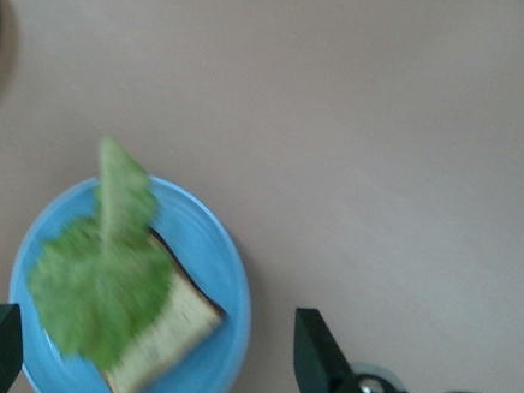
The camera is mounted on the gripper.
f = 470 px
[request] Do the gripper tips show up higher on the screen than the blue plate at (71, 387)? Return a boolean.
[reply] true
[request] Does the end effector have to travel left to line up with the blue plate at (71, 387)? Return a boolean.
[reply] true
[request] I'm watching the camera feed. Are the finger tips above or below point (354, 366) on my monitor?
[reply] above
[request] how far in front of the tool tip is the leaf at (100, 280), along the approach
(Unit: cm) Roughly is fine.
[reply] 19 cm
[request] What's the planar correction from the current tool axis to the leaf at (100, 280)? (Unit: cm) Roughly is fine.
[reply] left by 6 cm, down by 6 cm
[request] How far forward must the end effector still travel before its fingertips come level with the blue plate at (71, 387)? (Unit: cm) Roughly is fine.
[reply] 19 cm
